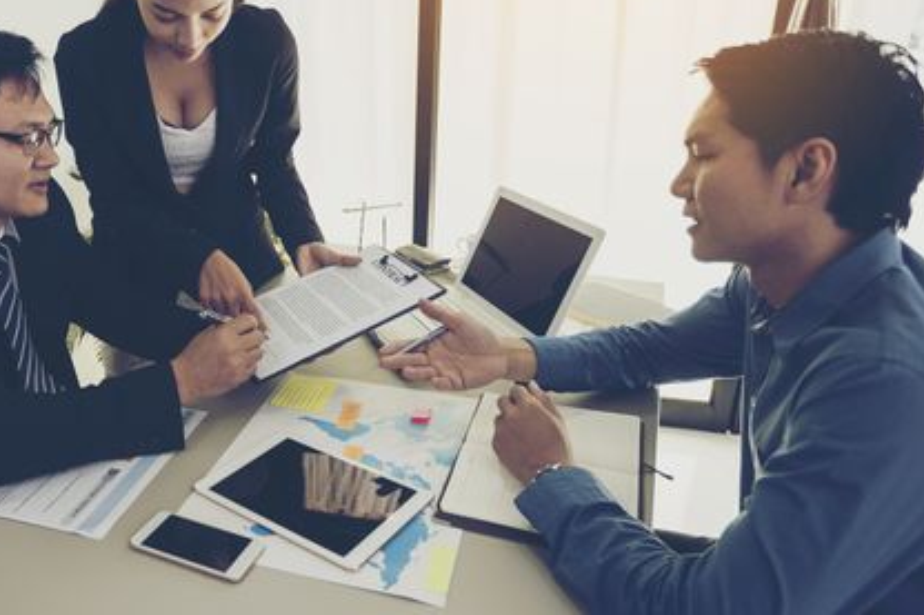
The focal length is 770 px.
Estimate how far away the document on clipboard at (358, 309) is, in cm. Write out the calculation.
Edges: (255, 376), (445, 289)
Real span across the line of sight ≈ 38.3 cm
Span in pixels = √((445 - 255)² + (376 - 289)²) = 209 px
Depth = focal length · real span / span in pixels = 770 · 38.3 / 209 = 141.1 cm
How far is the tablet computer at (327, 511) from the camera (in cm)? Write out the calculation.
Edges: (196, 486), (430, 498)
Real span across the line of sight ≈ 31.2 cm
Span in pixels = √((430 - 196)² + (498 - 486)²) = 234 px
Depth = focal length · real span / span in pixels = 770 · 31.2 / 234 = 102.7 cm
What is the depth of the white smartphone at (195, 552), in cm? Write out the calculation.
Edges: (142, 527), (254, 564)
Real span across the line of sight ≈ 14.5 cm
Span in pixels = √((254 - 142)² + (564 - 527)²) = 118 px
Depth = focal length · real span / span in pixels = 770 · 14.5 / 118 = 94.6 cm
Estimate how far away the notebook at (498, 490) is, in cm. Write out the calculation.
Edges: (443, 489), (641, 488)
Real span across the line of sight ≈ 28.5 cm
Span in pixels = √((641 - 443)² + (489 - 488)²) = 198 px
Depth = focal length · real span / span in pixels = 770 · 28.5 / 198 = 110.8 cm
